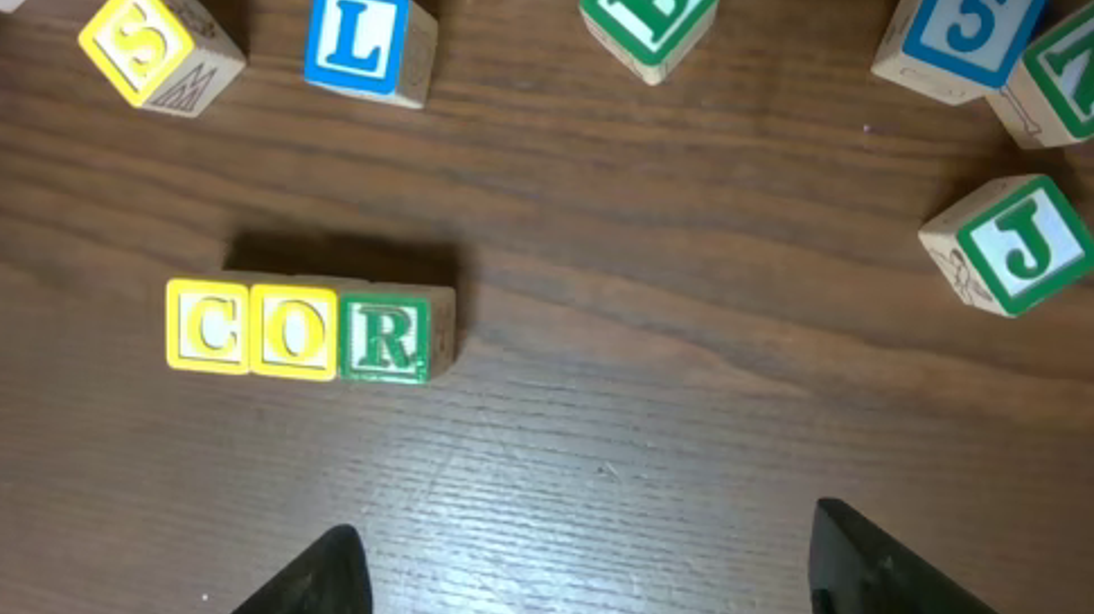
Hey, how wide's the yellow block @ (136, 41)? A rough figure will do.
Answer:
1 inch
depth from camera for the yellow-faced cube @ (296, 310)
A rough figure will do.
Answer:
9 inches
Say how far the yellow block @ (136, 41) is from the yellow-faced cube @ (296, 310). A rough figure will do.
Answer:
4 inches
